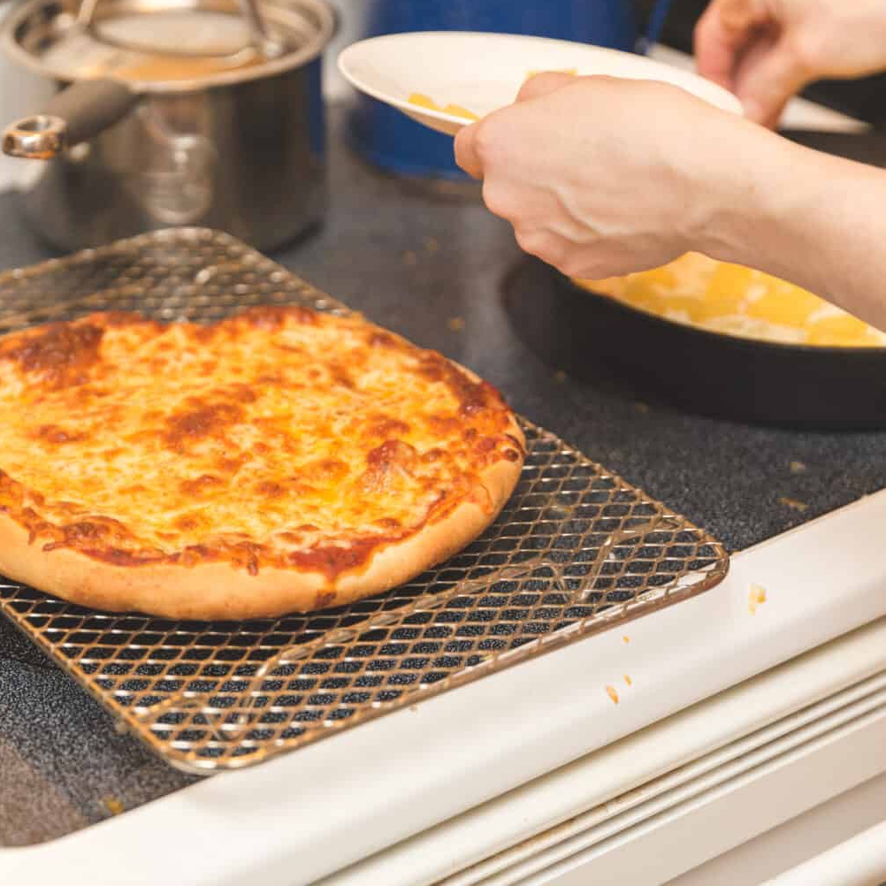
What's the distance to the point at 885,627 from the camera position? 1.043 metres
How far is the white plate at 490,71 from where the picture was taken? 1.115 metres
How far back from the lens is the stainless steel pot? 1.230 metres
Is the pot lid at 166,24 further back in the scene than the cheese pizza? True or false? true
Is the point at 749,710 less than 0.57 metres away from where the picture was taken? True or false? false
